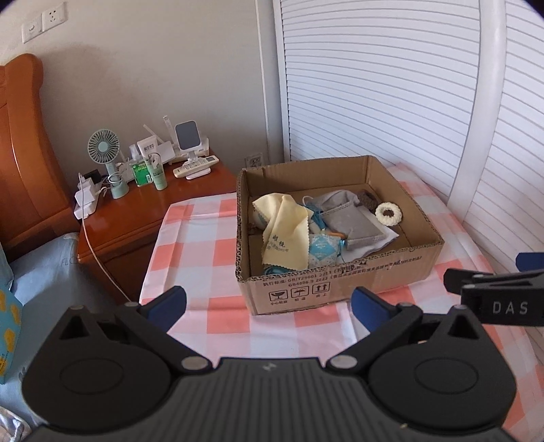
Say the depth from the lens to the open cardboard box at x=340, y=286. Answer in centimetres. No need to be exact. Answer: The camera is 28cm from the open cardboard box at x=340, y=286.
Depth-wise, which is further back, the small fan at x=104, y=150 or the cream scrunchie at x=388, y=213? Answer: Looks like the small fan.
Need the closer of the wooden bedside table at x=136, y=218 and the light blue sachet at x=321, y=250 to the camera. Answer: The light blue sachet, I think.
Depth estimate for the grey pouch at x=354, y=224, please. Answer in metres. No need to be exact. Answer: It's roughly 0.35m from the lens.
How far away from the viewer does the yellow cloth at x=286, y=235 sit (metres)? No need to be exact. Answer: That's 0.35m.
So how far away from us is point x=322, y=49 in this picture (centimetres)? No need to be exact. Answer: Estimated at 61cm.
